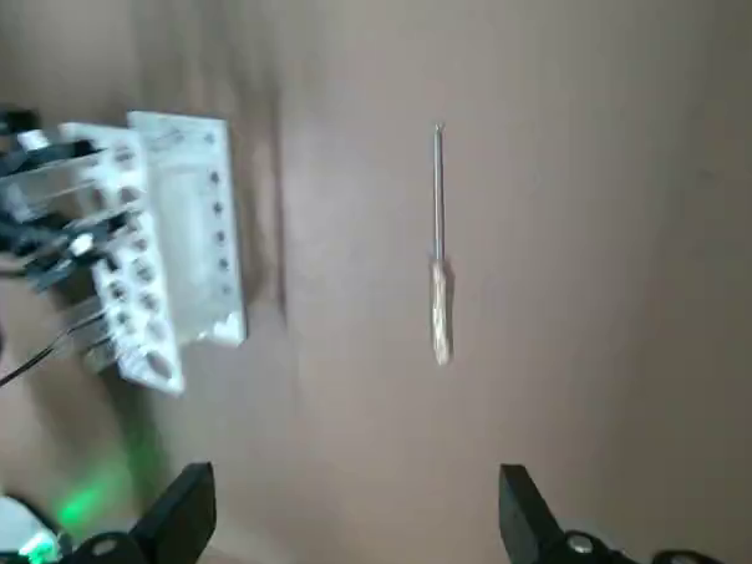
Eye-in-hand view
**Question:** My fingers need to get to the test tube brush @ x=438, y=257. Left or right, up or down, forward or back, by how much each? A rough figure will do.
**Answer:** 2 inches right, 2 inches up, 9 inches forward

